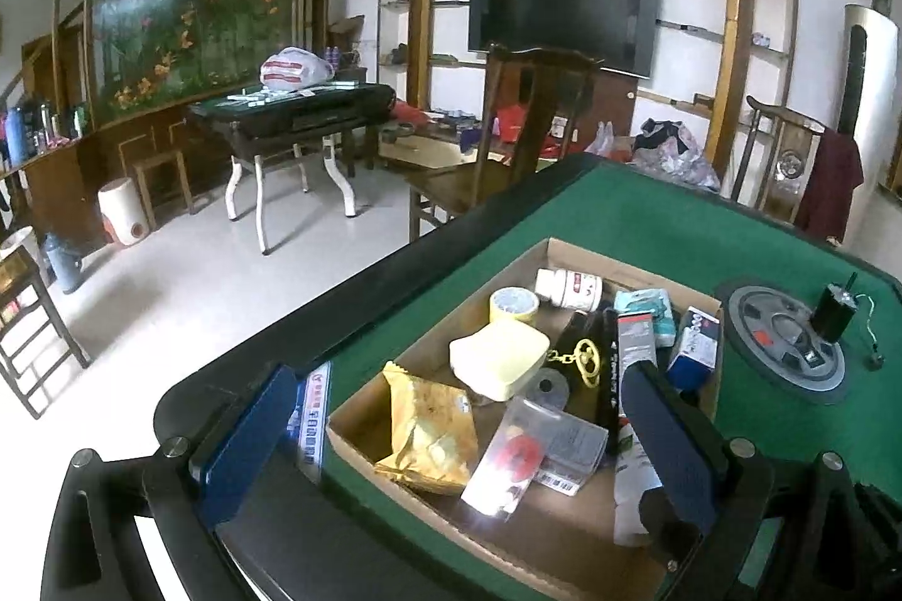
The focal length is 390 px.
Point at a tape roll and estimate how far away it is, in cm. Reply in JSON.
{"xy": [514, 308], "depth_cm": 28.1}
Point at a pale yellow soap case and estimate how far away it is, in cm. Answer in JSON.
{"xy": [500, 358], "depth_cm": 23.7}
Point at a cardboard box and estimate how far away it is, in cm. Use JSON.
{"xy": [434, 345], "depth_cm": 25.9}
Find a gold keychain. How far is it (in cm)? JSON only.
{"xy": [582, 361], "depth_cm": 25.1}
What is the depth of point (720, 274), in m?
0.402
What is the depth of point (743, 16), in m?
1.269
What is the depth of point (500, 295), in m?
0.295
